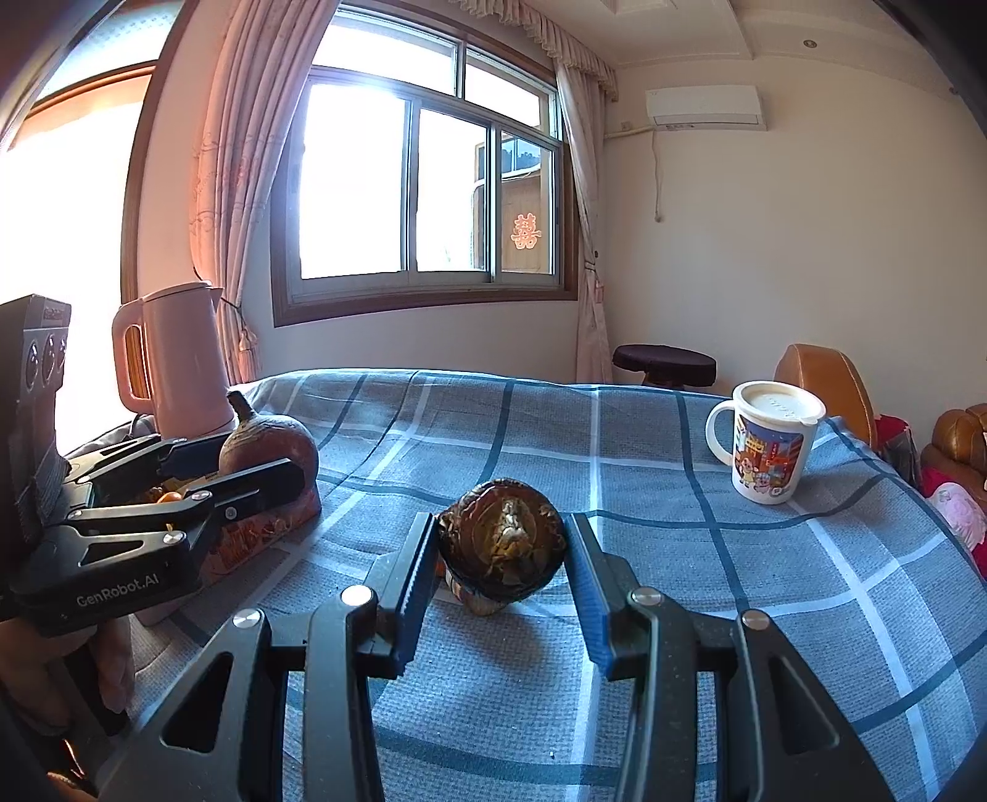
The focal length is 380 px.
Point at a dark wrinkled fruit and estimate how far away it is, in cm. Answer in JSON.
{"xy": [501, 538], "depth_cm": 10.4}
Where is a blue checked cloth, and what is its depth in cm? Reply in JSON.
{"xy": [501, 708], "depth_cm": 14.1}
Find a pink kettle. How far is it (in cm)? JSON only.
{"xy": [186, 366], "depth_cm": 38.8}
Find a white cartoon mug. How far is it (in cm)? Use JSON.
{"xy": [776, 419], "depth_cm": 25.6}
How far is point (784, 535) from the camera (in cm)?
24.2
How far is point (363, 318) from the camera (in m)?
1.327
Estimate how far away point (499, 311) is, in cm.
185.4
